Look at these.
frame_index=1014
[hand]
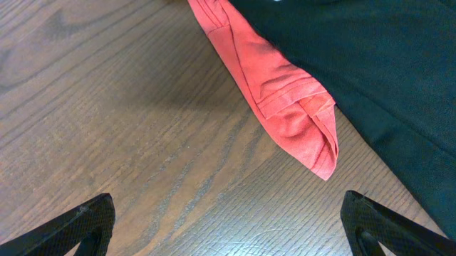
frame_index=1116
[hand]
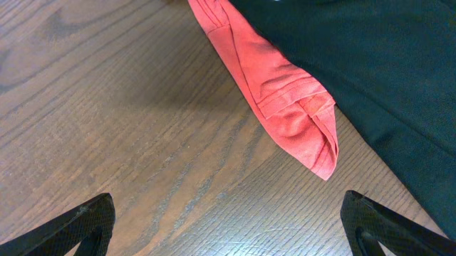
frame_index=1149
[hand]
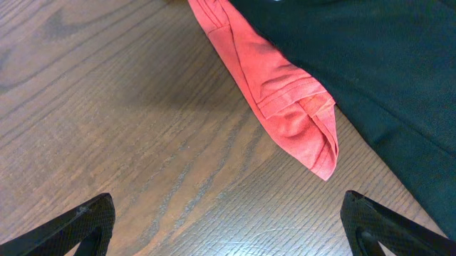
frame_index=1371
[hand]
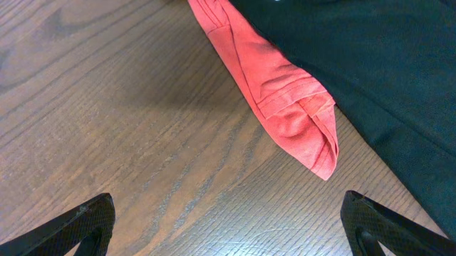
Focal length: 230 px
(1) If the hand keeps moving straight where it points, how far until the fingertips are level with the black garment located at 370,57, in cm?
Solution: about 16.2 cm
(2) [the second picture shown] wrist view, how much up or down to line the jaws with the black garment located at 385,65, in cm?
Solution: 3.3 cm up
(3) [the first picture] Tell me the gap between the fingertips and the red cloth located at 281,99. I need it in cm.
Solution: about 14.5 cm
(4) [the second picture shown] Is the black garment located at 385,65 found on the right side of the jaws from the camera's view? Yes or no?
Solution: yes
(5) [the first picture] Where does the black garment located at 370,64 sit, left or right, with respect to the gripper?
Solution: right
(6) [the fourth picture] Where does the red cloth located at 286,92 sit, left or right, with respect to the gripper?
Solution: right
